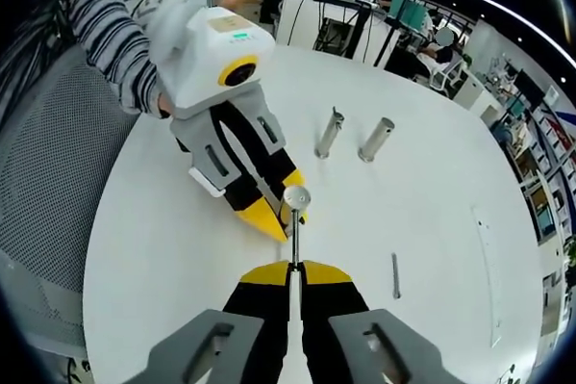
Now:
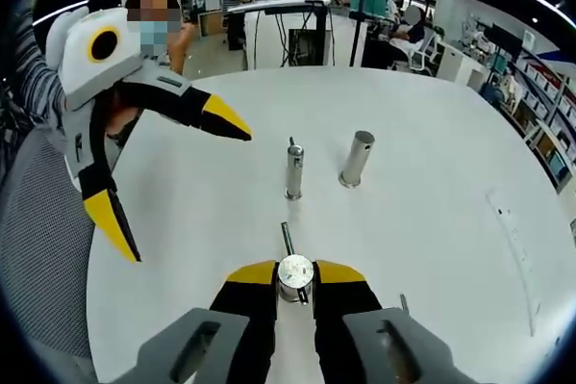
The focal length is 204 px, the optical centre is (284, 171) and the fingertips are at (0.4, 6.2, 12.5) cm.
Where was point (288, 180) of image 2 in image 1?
[323, 139]
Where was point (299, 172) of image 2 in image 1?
[334, 135]
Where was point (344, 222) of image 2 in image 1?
[358, 186]
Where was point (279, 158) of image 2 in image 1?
[312, 123]
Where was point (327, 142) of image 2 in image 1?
[352, 122]
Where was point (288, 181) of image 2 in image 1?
[322, 139]
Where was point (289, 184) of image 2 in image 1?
[322, 143]
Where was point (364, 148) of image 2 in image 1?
[385, 131]
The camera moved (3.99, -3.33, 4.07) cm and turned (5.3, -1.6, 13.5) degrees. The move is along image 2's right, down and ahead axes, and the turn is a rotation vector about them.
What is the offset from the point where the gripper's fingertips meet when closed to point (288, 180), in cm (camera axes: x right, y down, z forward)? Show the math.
Match in image 1: (323, 139)
Lens distortion: small
Corrected for the turn = (323, 139) rotated by (-5.3, 1.6, -13.5) degrees = (322, 149)
Disparity in x = 322 - 288 = 34 px
Pixels from centre = 322 - 284 = 38 px
Depth = (focal length × move right - pixels from centre × move ahead) / disparity = (204 × 3.99 - 38 × 4.07) / 34 = (813.96 - 154.66) / 34 = 659.3 / 34 = 19.4 cm
Right of the camera = (x - centre x) × depth / focal length = (288 - 284) × 19.4 / 204 = 0.4 cm
Down from the camera = (y - centre y) × depth / focal length = (180 - 171) × 19.4 / 204 = 0.9 cm
Offset = (right, down, depth) - fingertips = (0.4, 0.9, 19.4) - (0.4, 6.2, 12.5) = (0.0, -5.3, 6.9) cm
Between the fingers? no
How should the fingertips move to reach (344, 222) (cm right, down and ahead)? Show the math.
Match in image 1: (358, 186)
Lens distortion: too large to triangulate
Estimated depth ≈ 18.8 cm
Right of the camera ≈ 5.9 cm
Down from the camera ≈ 5.0 cm
Offset = (right, down, depth) - fingertips = (5.9, 5.0, 18.8) - (0.4, 6.2, 12.5) = (5.5, -1.2, 6.3) cm
Between the fingers? no
